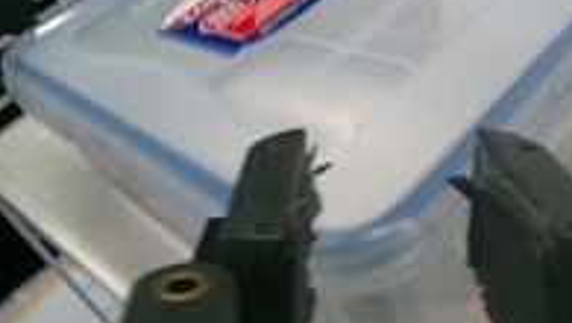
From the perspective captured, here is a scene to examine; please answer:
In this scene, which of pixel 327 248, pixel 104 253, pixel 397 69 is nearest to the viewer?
pixel 327 248

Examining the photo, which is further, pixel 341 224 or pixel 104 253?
pixel 104 253

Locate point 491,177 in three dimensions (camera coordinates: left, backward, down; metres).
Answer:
(-0.031, -0.093, 0.002)

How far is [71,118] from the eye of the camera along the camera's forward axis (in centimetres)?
20.1

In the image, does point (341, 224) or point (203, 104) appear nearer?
point (341, 224)

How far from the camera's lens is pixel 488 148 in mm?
102

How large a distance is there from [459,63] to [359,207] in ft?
0.206

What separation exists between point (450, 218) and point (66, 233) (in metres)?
0.186

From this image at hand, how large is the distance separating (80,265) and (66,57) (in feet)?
0.262

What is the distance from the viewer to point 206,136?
17.2 centimetres

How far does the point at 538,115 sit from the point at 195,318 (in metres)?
0.107

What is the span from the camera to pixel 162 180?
0.169 m

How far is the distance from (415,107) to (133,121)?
80 millimetres

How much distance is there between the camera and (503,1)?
0.586 ft

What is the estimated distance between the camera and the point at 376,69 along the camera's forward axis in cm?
17.3

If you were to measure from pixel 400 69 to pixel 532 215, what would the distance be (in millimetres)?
96

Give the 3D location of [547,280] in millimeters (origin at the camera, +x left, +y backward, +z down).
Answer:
(-32, -75, 14)

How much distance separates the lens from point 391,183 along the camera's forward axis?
0.128m

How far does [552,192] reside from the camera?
0.274 feet

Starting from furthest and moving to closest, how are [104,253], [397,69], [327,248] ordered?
[104,253]
[397,69]
[327,248]

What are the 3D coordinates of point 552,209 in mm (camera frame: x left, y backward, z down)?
(-34, -79, 6)

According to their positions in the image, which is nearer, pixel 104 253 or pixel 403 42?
pixel 403 42

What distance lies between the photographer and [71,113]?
201 millimetres
